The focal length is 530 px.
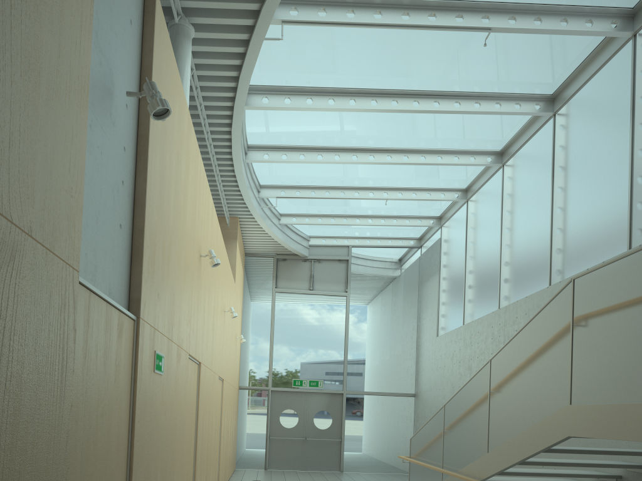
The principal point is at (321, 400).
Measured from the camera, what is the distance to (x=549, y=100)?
7705 mm

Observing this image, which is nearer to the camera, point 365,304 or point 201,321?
point 201,321

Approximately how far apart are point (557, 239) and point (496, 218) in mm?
2329

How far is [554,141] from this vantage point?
7.67 metres

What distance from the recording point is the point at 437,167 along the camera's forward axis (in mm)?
9961

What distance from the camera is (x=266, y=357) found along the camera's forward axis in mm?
14022

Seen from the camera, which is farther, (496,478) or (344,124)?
(344,124)

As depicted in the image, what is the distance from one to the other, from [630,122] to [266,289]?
31.0 feet

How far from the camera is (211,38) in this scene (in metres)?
5.59

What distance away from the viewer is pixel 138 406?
3301mm

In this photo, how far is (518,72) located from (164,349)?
6.25 m

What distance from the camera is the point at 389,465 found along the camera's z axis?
562 inches

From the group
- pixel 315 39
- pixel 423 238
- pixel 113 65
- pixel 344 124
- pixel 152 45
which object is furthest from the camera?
pixel 423 238

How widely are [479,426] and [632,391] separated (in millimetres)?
2537

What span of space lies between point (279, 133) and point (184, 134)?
4.58 meters

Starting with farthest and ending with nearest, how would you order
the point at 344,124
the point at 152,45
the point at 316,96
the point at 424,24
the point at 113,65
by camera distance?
1. the point at 344,124
2. the point at 316,96
3. the point at 424,24
4. the point at 152,45
5. the point at 113,65

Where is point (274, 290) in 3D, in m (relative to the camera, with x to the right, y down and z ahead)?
(-1.23, -2.87, 14.05)

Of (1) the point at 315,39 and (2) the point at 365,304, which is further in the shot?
(2) the point at 365,304

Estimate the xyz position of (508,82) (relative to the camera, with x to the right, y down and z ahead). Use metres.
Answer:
(2.56, -4.33, 7.27)

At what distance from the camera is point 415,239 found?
14475 millimetres

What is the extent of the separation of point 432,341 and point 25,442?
470 inches

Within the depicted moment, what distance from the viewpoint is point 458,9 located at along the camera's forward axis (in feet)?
19.1

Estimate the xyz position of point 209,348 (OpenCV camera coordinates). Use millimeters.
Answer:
(-1446, -663, 6885)
